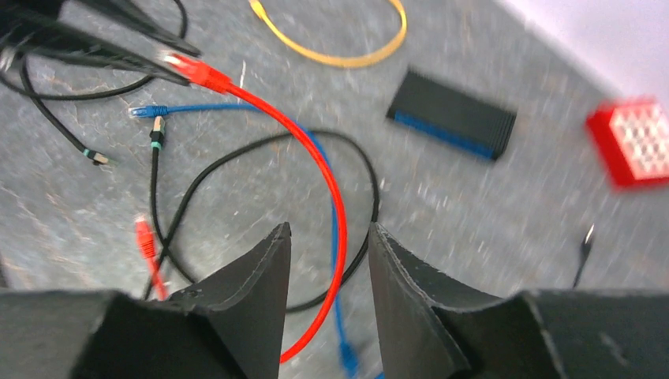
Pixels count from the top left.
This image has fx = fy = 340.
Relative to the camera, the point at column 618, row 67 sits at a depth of 44.1 cm.
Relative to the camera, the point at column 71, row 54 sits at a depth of 16.0 cm.
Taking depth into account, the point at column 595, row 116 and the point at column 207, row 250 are 47.6 cm apart.
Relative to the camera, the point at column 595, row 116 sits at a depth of 40.7 cm.
